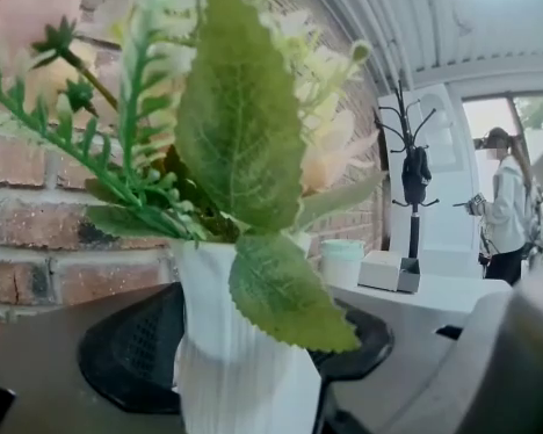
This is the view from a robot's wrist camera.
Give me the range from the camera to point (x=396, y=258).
approx. 25.0in
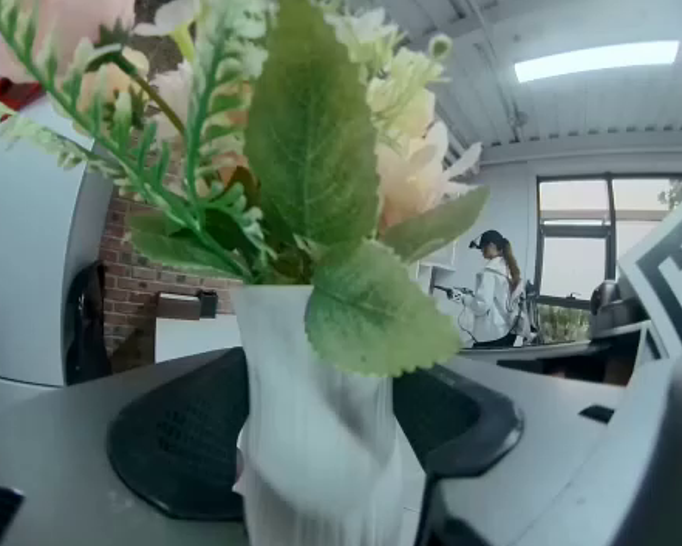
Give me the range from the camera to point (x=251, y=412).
approx. 3.2in
